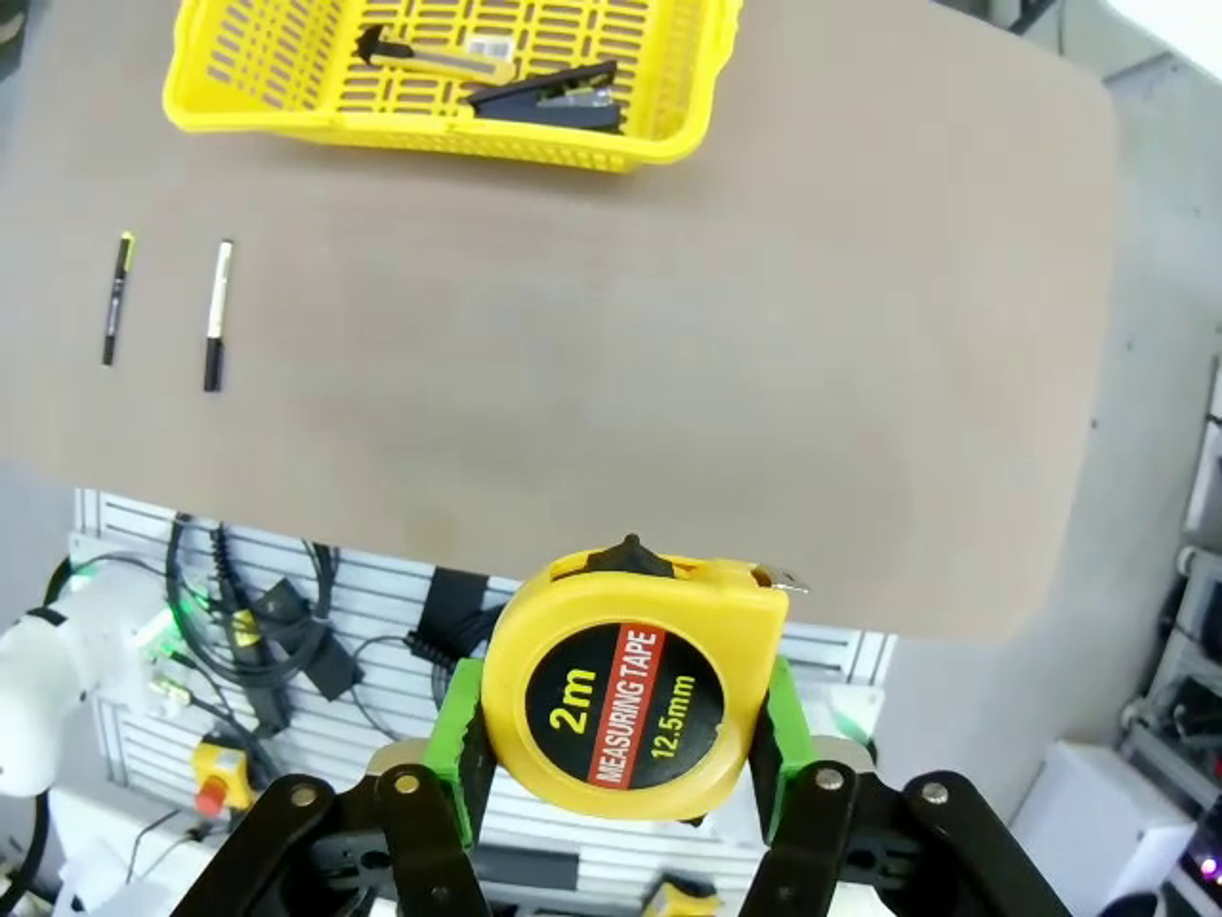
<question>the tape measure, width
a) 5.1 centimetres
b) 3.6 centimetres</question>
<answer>a</answer>
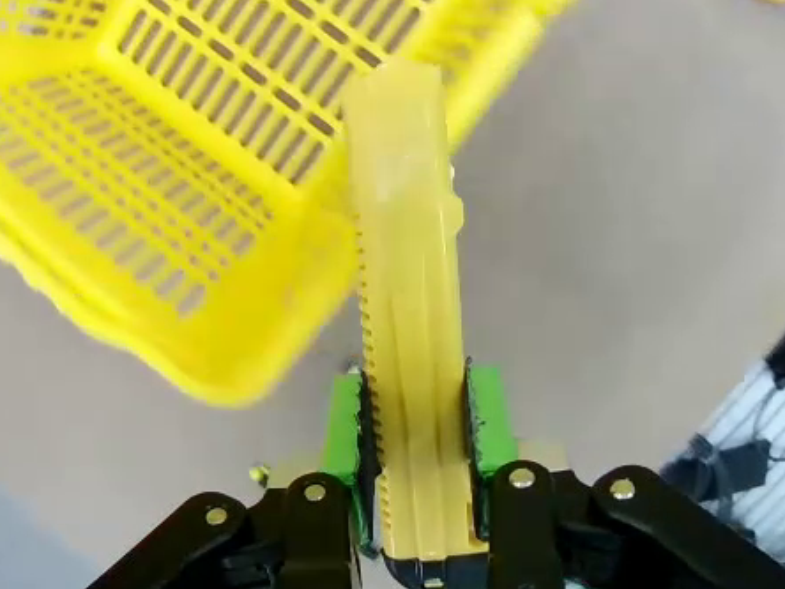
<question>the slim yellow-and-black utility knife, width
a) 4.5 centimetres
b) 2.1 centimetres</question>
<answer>b</answer>
